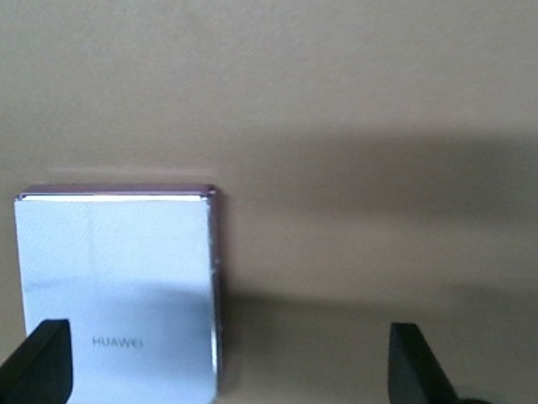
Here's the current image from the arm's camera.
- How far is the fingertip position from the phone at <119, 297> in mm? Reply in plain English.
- About 58 millimetres.
